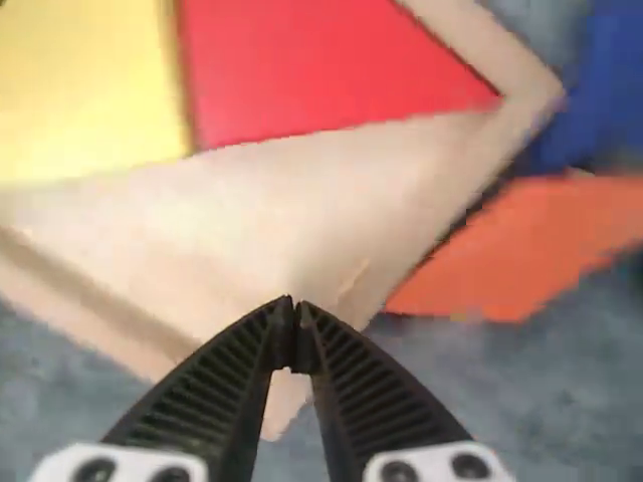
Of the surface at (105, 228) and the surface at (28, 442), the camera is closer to the surface at (105, 228).
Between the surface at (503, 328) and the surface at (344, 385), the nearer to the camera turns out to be the surface at (344, 385).
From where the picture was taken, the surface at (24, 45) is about 10 centimeters away.
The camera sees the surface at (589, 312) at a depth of 12 centimeters.
